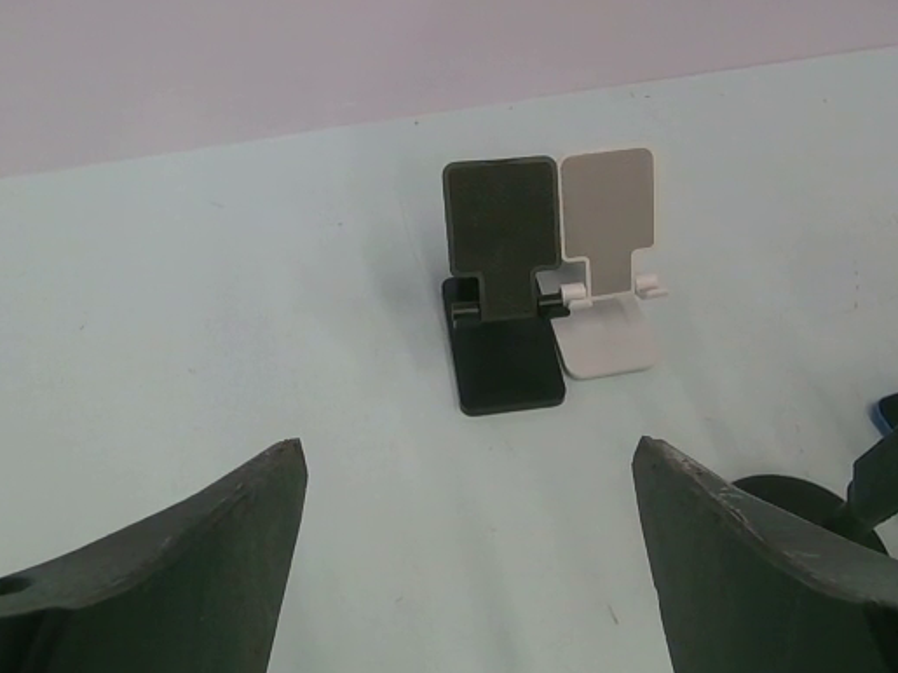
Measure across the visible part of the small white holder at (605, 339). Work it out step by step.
True size ≈ 14.4 cm
Opposite edges: (610, 152), (610, 373)
Apparent size = 373 - 152 = 221 px
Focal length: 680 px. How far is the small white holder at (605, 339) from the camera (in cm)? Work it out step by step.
Depth = focal length * true size / apparent size = 680 * 14.4 / 221 = 44.3 cm
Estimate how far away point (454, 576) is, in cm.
38.0
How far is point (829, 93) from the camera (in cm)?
65.6
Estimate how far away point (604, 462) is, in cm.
42.2
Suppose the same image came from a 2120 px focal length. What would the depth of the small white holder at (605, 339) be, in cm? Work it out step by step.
Depth = focal length * true size / apparent size = 2120 * 14.4 / 221 = 138.1 cm
